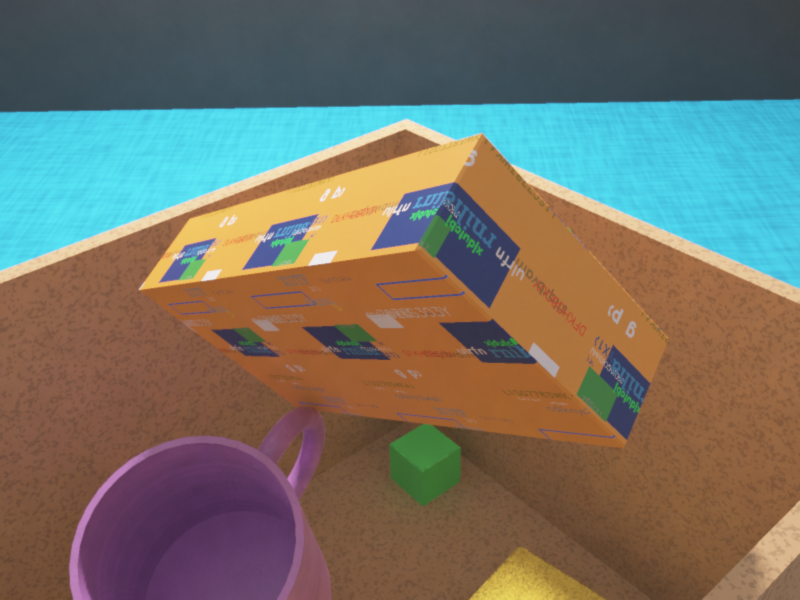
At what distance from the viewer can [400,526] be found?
0.52 metres

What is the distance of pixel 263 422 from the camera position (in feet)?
1.65

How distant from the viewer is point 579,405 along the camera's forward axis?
23.3 centimetres

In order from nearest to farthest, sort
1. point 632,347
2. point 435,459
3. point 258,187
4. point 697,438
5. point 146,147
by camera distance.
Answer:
point 632,347, point 697,438, point 258,187, point 435,459, point 146,147

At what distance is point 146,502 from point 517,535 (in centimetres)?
24.1

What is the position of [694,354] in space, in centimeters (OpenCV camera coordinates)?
(13.1, 2.4, 38.2)

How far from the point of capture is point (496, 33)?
1018 mm

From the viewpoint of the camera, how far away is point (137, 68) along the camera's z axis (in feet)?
3.45

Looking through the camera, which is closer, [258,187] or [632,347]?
[632,347]

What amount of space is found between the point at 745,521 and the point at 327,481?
260 mm

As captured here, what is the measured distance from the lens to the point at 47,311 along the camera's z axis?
0.38 metres

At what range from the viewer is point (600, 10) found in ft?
3.28

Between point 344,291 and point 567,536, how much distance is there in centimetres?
32.5

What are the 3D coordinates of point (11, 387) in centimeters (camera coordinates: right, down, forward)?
(-17.3, 3.9, 38.2)

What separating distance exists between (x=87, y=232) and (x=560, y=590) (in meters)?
0.59

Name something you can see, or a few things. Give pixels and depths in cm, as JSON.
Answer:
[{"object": "box", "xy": [419, 300], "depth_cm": 22.5}, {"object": "mug", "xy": [205, 522], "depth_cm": 40.6}]

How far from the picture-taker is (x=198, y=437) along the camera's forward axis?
1.121 ft

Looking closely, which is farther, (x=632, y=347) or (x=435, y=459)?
(x=435, y=459)
